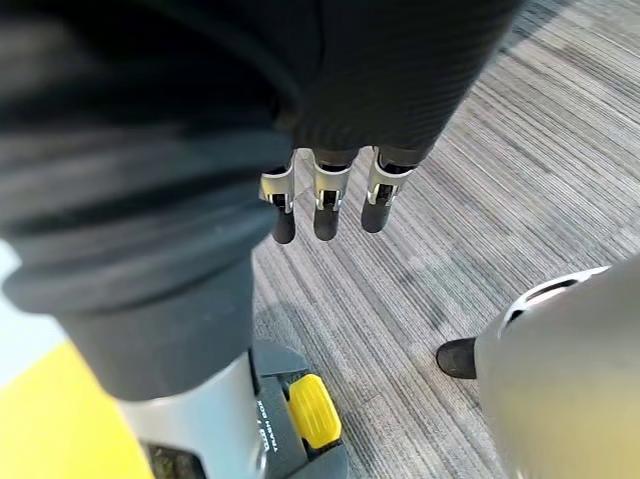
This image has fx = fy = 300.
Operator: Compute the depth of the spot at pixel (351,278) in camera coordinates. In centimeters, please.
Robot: 62.8 centimeters
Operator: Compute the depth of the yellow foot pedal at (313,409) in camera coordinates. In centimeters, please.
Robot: 52.9 centimeters
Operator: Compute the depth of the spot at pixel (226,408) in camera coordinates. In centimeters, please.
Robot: 6.5 centimeters
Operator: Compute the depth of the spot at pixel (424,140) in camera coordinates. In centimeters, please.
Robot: 8.4 centimeters
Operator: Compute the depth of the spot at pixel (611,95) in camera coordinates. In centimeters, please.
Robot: 55.3 centimeters
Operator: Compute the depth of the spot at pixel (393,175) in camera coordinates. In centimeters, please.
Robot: 12.8 centimeters
